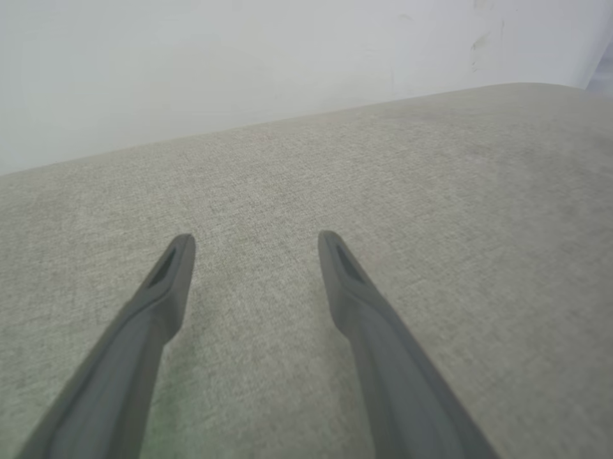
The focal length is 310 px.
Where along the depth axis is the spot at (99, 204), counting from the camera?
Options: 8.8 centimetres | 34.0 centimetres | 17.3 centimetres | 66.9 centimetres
17.3 centimetres
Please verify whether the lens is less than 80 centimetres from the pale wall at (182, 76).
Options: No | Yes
Yes
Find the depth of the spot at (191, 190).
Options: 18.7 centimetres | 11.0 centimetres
18.7 centimetres
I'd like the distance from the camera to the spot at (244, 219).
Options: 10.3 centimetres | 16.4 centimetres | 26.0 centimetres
16.4 centimetres
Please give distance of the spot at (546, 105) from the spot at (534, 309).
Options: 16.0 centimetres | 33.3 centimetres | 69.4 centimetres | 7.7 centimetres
33.3 centimetres
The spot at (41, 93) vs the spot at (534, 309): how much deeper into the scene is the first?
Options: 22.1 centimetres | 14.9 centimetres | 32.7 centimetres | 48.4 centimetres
22.1 centimetres
